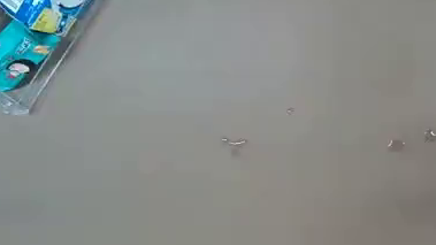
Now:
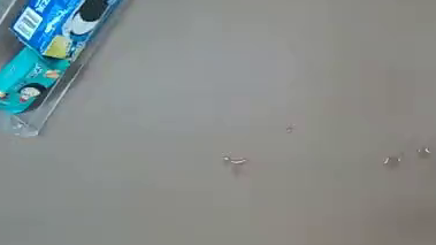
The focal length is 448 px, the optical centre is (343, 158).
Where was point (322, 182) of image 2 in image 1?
[324, 165]
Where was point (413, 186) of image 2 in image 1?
[417, 171]
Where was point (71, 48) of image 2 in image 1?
[62, 23]
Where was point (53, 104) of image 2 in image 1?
[44, 81]
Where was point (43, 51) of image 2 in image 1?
[31, 24]
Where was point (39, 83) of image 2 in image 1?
[28, 59]
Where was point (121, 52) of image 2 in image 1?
[114, 27]
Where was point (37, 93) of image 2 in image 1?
[26, 70]
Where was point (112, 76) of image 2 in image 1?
[105, 53]
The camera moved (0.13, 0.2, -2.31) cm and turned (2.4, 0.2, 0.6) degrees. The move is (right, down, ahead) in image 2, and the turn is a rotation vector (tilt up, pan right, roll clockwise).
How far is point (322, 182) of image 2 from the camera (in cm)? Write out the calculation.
Same point in image 1: (324, 165)
Lens distortion: small
With the camera's turn undone = (324, 165) rotated by (-2.4, -0.2, -0.6) degrees = (323, 184)
Shift in y = 184 − 182 = 2 px, too small to triangulate
Depth by eye ≈ 65.4 cm
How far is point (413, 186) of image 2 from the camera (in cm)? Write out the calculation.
Same point in image 1: (417, 171)
Lens distortion: small
With the camera's turn undone = (417, 171) rotated by (-2.4, -0.2, -0.6) degrees = (416, 189)
Shift in x = 416 − 413 = 3 px, too small to triangulate
Depth by eye ≈ 65.5 cm
